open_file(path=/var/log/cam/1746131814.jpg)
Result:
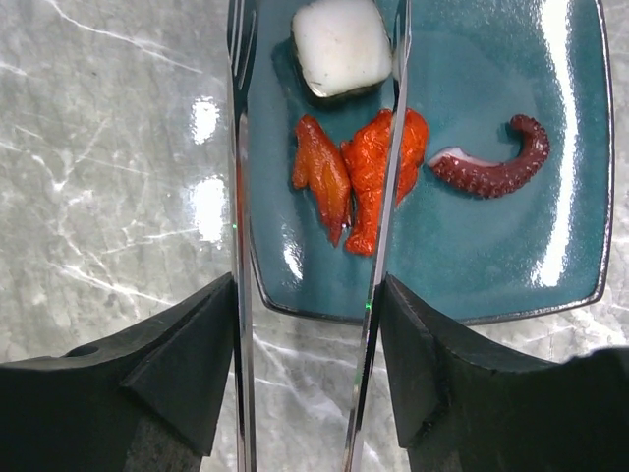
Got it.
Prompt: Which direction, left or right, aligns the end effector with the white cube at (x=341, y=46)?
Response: Right

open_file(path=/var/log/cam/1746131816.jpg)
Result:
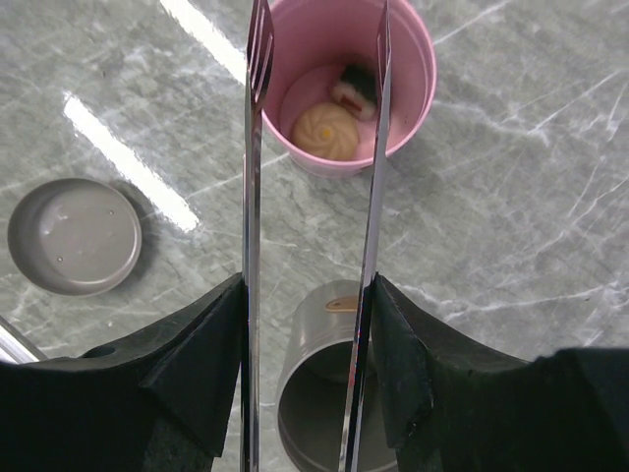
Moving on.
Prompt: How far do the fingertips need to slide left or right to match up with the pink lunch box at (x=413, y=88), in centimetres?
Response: 6.3 centimetres right

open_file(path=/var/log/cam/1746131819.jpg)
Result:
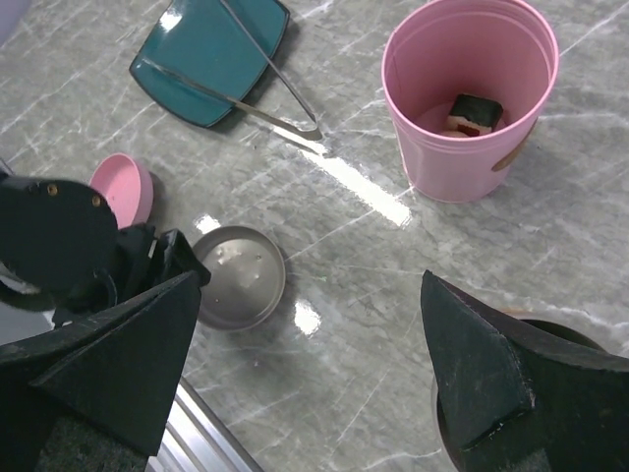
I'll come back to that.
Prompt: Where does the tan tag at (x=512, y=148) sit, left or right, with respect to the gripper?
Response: Right

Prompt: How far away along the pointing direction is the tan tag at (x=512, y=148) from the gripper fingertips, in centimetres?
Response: 13.9 centimetres

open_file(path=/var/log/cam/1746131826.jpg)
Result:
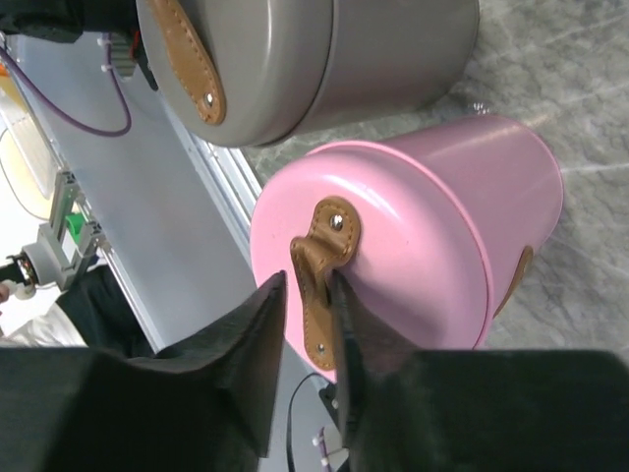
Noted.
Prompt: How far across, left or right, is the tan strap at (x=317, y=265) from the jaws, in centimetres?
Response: 0.4 centimetres right

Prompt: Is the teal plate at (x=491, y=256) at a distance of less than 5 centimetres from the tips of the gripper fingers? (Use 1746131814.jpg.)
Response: No

